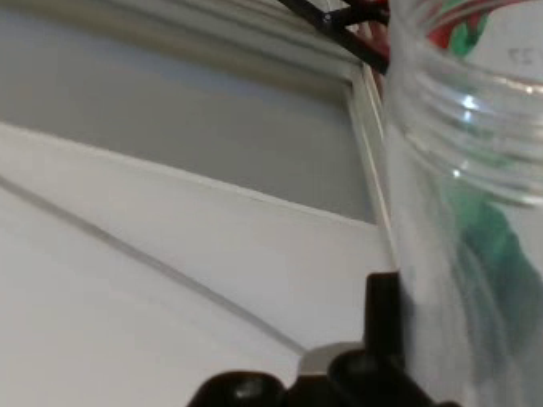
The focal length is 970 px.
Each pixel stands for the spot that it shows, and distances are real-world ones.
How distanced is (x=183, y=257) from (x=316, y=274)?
129mm

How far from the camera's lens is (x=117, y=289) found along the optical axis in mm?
799

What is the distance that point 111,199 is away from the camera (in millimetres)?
880

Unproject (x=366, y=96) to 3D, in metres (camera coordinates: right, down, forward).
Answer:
(0.110, -0.125, 1.129)

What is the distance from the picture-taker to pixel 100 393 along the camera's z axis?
0.714m

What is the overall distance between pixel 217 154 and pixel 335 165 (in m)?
0.145

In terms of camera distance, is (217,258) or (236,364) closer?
(236,364)

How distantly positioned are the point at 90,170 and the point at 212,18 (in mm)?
312

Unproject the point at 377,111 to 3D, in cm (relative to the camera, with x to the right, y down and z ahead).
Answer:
(11.8, -10.3, 107.8)

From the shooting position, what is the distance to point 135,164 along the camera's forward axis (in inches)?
36.73

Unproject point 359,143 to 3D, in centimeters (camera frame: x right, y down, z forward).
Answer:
(10.0, -6.8, 109.6)

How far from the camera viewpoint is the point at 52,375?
2.329 feet

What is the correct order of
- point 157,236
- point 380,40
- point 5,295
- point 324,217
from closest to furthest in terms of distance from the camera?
1. point 5,295
2. point 157,236
3. point 324,217
4. point 380,40

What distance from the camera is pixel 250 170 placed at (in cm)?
100.3

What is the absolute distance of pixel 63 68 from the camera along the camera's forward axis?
102.0cm

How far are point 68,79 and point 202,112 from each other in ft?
0.470

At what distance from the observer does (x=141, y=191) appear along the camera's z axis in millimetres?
905

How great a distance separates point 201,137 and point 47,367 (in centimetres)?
36.2

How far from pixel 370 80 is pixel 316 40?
0.090 metres

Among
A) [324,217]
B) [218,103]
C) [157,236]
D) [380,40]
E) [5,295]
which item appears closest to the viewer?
[5,295]

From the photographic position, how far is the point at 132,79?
105.6 centimetres

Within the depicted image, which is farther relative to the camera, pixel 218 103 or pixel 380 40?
pixel 380 40

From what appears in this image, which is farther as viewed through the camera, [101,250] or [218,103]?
[218,103]
